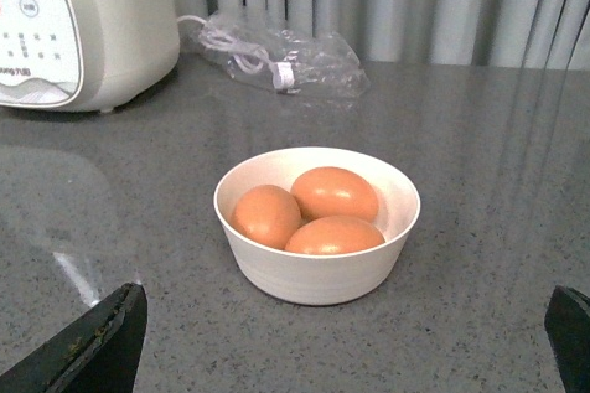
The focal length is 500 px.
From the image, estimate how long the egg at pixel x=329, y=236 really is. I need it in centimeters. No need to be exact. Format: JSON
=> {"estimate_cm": 5}
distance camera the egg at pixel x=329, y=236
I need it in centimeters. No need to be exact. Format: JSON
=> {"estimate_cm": 26}
